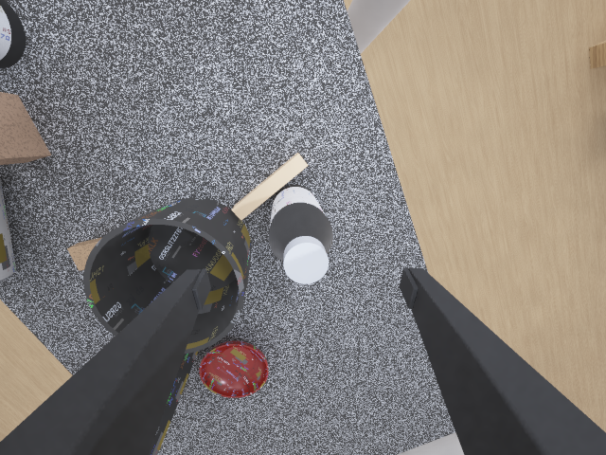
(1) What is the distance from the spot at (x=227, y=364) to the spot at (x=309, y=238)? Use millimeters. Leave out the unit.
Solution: 305
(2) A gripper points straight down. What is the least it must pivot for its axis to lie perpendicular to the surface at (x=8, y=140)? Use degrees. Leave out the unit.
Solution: 90
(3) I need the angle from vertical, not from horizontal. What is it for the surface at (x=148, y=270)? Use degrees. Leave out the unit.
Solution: 4
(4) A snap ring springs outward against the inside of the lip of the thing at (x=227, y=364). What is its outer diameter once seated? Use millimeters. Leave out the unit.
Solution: 89
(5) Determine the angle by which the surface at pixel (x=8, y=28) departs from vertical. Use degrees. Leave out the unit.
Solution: 1
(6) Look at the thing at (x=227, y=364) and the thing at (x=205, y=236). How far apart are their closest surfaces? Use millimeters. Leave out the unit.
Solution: 67
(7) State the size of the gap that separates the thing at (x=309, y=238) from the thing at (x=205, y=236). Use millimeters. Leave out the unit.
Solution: 34
